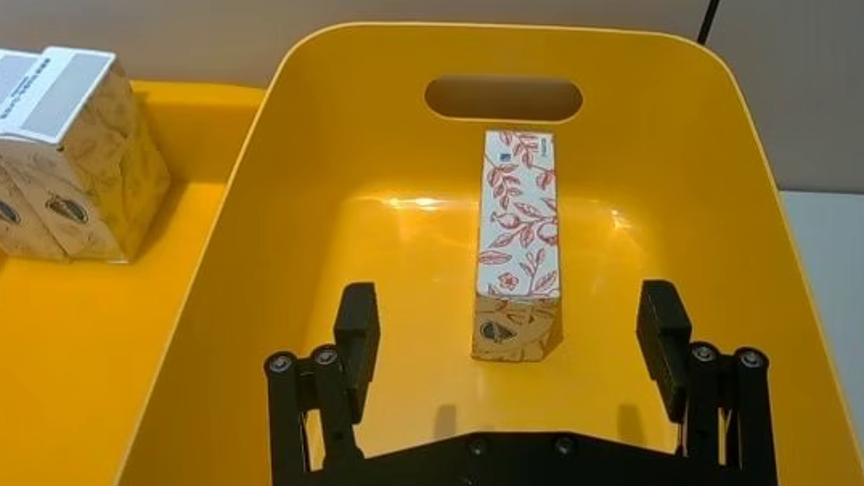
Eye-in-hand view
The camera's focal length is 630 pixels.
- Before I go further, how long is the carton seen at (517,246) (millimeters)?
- Roughly 115 millimeters at its longest.
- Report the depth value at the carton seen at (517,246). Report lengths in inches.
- Somewhere near 11 inches.
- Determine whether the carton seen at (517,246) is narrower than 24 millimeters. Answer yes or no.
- no
